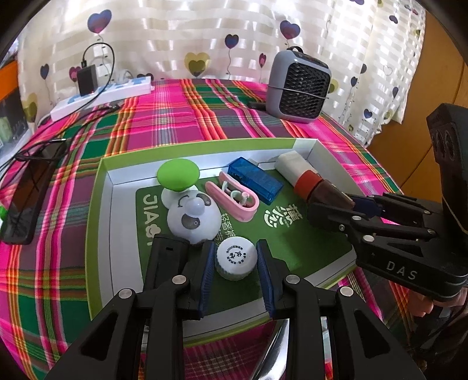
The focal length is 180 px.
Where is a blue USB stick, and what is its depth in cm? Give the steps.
Position in the image: (254, 179)
Edges: (231, 162), (276, 195)
Size in pixels = sqrt((276 - 231)^2 + (195 - 162)^2) = 56 px
Actual size ≈ 5.3 cm
Distance = focal length * actual size / size in pixels = 180 * 5.3 / 56 = 17.0 cm
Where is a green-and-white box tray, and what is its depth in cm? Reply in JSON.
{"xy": [100, 210], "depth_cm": 11.0}
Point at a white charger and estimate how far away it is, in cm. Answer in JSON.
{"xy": [292, 164], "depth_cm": 18.0}
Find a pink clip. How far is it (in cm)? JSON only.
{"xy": [234, 198], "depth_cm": 15.3}
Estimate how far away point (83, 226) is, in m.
0.115
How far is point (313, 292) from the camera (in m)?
0.066
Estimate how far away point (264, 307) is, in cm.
10.7
